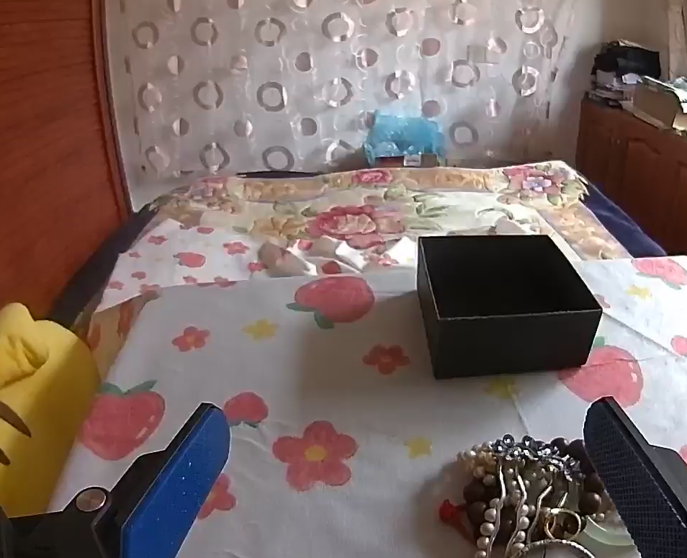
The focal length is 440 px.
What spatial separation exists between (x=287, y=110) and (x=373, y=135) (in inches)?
17.28

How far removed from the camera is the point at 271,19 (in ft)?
5.87

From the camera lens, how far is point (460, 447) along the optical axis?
0.27 meters

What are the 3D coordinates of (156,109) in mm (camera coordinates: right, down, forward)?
(-957, -833, 1966)

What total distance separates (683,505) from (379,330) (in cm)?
32.5

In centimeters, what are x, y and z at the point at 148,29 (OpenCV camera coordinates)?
(-99.0, -118.6, 176.0)

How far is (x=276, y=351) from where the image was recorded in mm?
362

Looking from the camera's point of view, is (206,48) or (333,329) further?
(206,48)

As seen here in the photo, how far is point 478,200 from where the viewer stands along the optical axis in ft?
4.30

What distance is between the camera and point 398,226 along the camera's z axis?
1.19 meters

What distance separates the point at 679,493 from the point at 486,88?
2.23 m

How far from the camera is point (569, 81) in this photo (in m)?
1.92

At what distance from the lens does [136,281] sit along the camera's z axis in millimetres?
859

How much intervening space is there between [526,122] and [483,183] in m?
0.91

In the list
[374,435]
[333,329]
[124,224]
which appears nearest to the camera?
[374,435]

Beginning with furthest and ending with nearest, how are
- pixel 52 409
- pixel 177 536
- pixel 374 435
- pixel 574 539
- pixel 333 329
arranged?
pixel 52 409 > pixel 333 329 > pixel 374 435 > pixel 574 539 > pixel 177 536

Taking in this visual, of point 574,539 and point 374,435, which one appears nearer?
point 574,539

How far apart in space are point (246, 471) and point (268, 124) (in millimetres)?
2012

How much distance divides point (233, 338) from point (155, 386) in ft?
0.27

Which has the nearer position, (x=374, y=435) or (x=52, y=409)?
(x=374, y=435)

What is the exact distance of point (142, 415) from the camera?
304mm

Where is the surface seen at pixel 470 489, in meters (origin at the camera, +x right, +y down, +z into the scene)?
(0.069, 0.120, 0.223)

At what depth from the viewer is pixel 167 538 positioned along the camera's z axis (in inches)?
2.90
